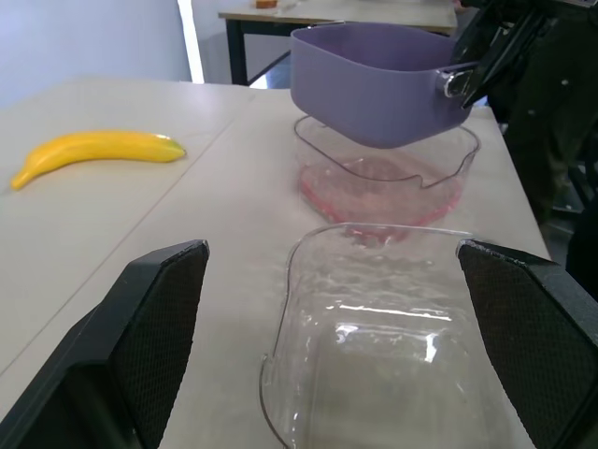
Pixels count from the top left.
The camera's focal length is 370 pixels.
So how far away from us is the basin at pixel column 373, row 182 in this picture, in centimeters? about 29.8 centimeters
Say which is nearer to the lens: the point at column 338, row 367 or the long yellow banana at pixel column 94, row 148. the point at column 338, row 367
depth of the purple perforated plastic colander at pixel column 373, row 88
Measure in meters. about 0.263 meters
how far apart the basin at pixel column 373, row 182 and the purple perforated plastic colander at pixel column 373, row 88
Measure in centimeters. about 7.3 centimeters
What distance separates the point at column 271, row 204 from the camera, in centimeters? about 38.0 centimeters
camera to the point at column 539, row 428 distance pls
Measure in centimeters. about 6.7 centimeters
